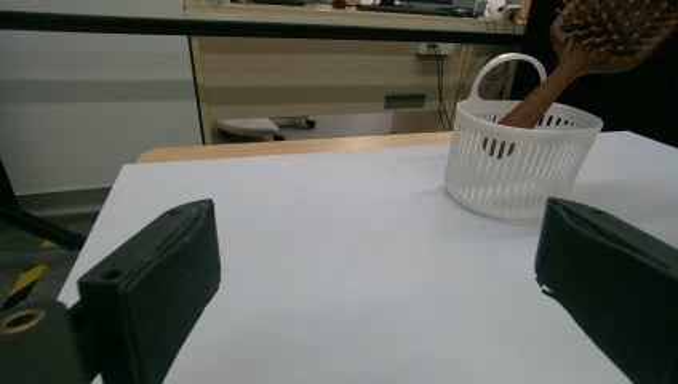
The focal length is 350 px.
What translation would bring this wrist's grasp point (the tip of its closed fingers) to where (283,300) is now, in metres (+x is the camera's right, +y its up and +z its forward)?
(-0.047, -0.065, 0.121)

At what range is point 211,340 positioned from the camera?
20.4 cm

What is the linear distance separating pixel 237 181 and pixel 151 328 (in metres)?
0.32

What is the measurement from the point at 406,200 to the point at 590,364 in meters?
0.20

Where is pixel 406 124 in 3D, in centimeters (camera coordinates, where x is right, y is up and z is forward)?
(39.2, 39.7, 202.5)

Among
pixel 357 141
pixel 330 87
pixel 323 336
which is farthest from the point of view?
pixel 330 87

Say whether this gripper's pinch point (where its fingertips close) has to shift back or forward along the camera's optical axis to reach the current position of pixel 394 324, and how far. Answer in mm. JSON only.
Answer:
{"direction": "forward", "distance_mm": 109}

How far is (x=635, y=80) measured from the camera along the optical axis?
3.371 feet

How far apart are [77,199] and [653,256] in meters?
1.65

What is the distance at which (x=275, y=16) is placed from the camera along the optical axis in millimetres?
1228

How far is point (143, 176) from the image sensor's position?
366 millimetres

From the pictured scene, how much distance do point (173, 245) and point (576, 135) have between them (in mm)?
331

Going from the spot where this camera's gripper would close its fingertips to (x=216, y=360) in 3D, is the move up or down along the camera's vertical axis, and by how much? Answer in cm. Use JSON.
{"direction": "down", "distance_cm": 8.7}

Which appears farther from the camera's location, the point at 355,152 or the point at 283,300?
the point at 355,152

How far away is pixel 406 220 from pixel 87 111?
4.303ft

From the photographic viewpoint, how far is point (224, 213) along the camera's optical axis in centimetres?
31.9

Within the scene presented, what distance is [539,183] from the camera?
0.31 m

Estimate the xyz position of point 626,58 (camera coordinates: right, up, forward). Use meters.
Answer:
(0.238, 0.111, 0.286)

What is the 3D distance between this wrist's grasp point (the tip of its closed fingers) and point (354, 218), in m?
0.21

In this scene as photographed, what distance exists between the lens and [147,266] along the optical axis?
0.207ft

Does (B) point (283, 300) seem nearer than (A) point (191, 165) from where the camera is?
Yes

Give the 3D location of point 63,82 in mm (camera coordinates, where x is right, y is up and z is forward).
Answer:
(-909, 361, 1131)

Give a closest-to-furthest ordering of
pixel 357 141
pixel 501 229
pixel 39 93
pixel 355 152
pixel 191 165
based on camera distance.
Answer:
pixel 501 229, pixel 191 165, pixel 355 152, pixel 357 141, pixel 39 93

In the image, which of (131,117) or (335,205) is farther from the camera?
(131,117)

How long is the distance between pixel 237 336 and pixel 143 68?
4.158ft

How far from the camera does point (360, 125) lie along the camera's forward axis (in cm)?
230.6

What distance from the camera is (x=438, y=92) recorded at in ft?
5.36
